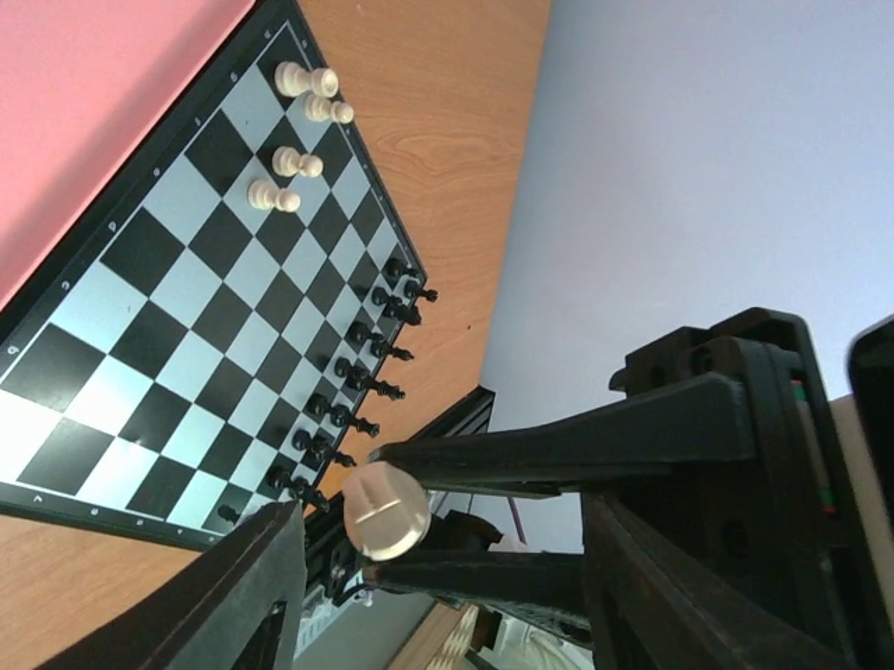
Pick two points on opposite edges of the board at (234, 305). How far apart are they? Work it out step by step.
Actual span ≈ 27.8 cm
Edges: (57, 521), (365, 148)
Span in the image = √((365 - 57)² + (521 - 148)²) = 484 px
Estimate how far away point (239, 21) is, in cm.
26.7
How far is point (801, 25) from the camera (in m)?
0.59
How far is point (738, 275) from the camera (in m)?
0.68
